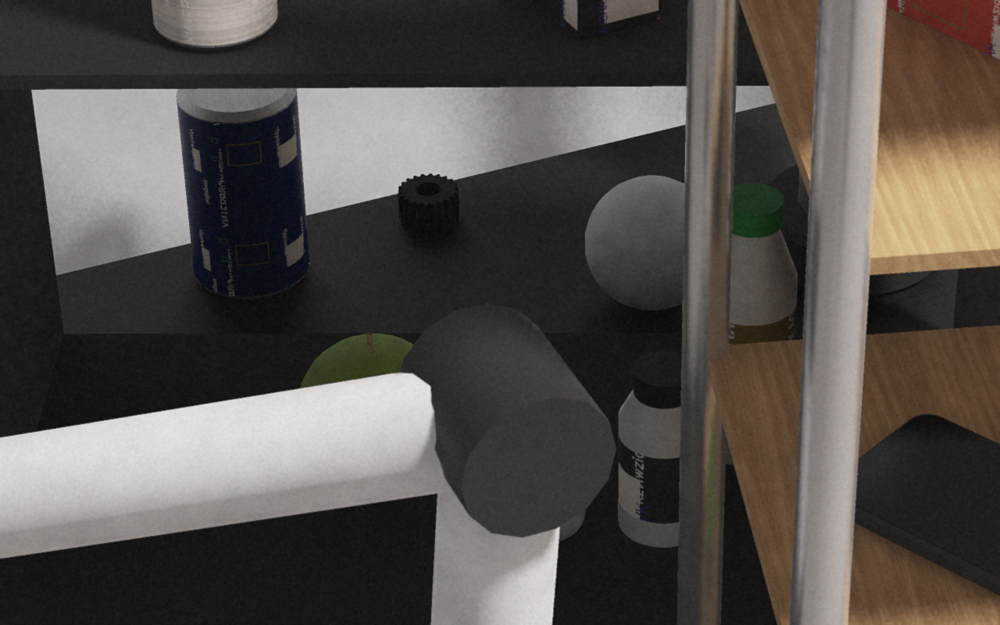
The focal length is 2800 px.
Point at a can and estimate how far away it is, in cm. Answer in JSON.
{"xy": [244, 189], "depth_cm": 153.2}
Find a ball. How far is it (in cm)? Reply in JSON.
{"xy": [639, 242], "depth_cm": 151.1}
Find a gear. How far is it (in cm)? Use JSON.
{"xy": [428, 204], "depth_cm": 161.9}
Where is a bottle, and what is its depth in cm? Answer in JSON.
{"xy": [651, 451], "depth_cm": 134.3}
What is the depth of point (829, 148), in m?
0.831
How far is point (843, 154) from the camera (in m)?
0.830
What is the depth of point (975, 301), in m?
1.432
